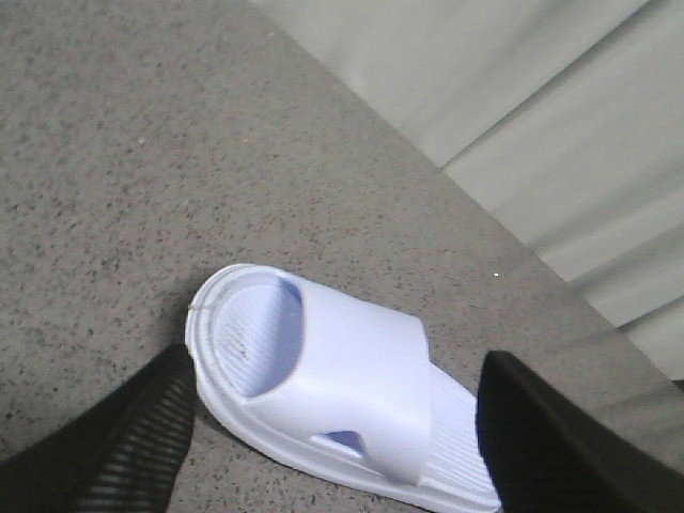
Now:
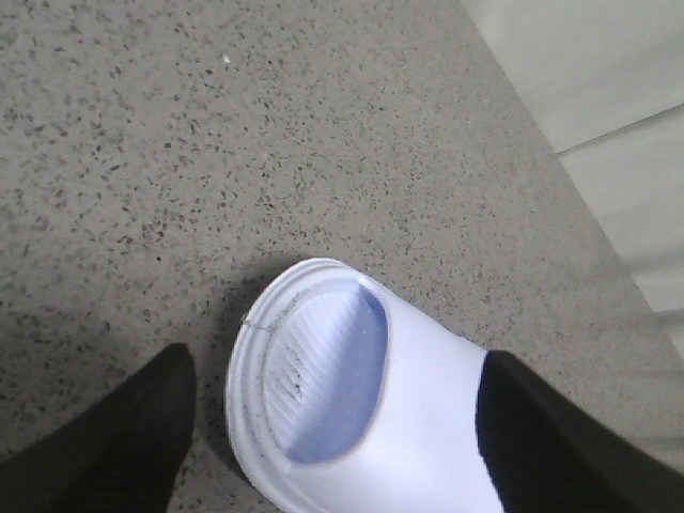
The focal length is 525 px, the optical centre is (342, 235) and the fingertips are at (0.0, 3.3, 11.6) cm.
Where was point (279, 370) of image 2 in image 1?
[224, 340]
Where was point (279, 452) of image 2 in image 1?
[234, 390]
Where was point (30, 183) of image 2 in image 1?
[16, 242]
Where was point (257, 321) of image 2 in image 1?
[199, 304]
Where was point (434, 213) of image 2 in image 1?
[338, 226]
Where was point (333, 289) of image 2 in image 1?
[257, 282]
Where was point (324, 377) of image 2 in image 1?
[263, 347]
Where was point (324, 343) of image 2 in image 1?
[259, 323]
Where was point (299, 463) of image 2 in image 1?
[251, 396]
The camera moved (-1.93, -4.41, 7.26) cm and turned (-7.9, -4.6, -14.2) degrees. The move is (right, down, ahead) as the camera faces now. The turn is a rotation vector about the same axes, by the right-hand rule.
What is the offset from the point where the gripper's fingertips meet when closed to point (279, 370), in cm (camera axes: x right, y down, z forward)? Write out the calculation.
Match in image 1: (224, 340)
Lens distortion: small
Without the rotation = (224, 340) rotated by (7.9, 4.6, 14.2) degrees = (256, 240)
Parallax in y = 240 − 370 = -130 px
Pixels from centre = 240 − 235 = 5 px
Depth = (focal length × move down − pixels from centre × move ahead) / parallax = (525 × (-4.41) − 5 × 7.26) / (-130) = (-2315.25 − 36.3) / (-130) = -2351.55 / (-130) = 18.1 cm
Right of the camera = (x − centre x) × depth / focal length = (279 − 342) × 18.1 / 525 = -2.2 cm
Down from the camera = (y − centre y) × depth / focal length = (370 − 235) × 18.1 / 525 = 4.7 cm
From the fingertips = (right, down, depth) − fingertips = (-2.2, 4.7, 18.1) − (0.0, 3.3, 11.6) = (-2.2, 1.4, 6.5) cm
Is that point where the fingertips would close? no
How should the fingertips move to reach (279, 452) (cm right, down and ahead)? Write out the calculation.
Match in image 1: (234, 390)
Lens distortion: small
Without the rotation = (234, 390) rotated by (7.9, 4.6, 14.2) degrees = (255, 288)
Parallax in y = 288 − 452 = -164 px
Pixels from centre = 288 − 235 = 53 px
Depth = (focal length × move down − pixels from centre × move ahead) / parallax = (525 × (-4.41) − 53 × 7.26) / (-164) = (-2315.25 − 384.78) / (-164) = -2700.03 / (-164) = 16.5 cm
Right of the camera = (x − centre x) × depth / focal length = (279 − 342) × 16.5 / 525 = -2.0 cm
Down from the camera = (y − centre y) × depth / focal length = (452 − 235) × 16.5 / 525 = 6.8 cm
From the fingertips = (right, down, depth) − fingertips = (-2.0, 6.8, 16.5) − (0.0, 3.3, 11.6) = (-2.0, 3.5, 4.9) cm
Is that point where the fingertips would close? no
